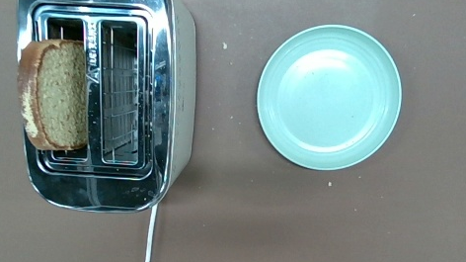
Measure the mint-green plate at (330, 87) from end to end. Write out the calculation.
True size ≈ 19.8 cm
Edges: (329, 25), (329, 169)
Size in pixels = 169 − 25 = 144 px
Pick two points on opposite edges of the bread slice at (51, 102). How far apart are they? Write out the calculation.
True size ≈ 10.0 cm
Edges: (50, 39), (53, 149)
Size in pixels = √((53 − 50)² + (149 − 39)²) = 110 px
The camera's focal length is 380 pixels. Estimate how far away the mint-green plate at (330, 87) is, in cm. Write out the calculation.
Depth = focal length × true size ÷ size in pixels = 380 × 19.8 ÷ 144 = 52.2 cm
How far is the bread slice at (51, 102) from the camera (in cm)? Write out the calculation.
Depth = focal length × true size ÷ size in pixels = 380 × 10.0 ÷ 110 = 34.5 cm
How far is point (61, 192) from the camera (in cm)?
39.7
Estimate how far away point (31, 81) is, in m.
0.324
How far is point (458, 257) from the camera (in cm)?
59.7
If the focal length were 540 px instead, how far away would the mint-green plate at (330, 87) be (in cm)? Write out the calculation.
Depth = focal length × true size ÷ size in pixels = 540 × 19.8 ÷ 144 = 74.2 cm
